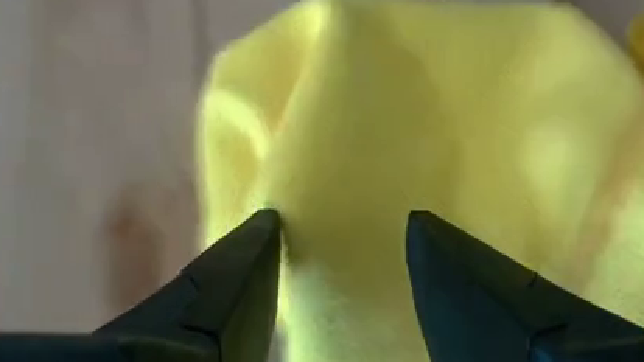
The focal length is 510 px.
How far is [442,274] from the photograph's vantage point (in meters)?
0.086

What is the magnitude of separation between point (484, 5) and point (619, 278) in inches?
3.26

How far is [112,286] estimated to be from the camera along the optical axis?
0.523 feet

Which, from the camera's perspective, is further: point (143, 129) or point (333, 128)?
point (143, 129)

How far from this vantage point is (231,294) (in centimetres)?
6.9

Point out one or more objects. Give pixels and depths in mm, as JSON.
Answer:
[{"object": "cloth", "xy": [338, 160], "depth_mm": 120}]

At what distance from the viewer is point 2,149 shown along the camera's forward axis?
0.157 meters

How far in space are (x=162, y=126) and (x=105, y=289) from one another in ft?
0.181

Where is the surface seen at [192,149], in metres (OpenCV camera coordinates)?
(-0.043, -0.010, 0.165)

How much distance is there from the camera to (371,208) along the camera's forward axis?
4.77 inches

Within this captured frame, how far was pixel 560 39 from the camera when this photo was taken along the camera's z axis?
0.140m

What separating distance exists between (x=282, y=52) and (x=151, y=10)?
0.060m

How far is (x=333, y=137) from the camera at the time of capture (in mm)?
121

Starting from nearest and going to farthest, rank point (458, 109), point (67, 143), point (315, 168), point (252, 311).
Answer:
point (252, 311)
point (315, 168)
point (458, 109)
point (67, 143)

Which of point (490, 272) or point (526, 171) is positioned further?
point (526, 171)

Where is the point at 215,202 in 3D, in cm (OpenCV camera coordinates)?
(-3.1, 0.6, 14.4)

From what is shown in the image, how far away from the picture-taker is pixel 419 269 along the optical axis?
0.097 meters
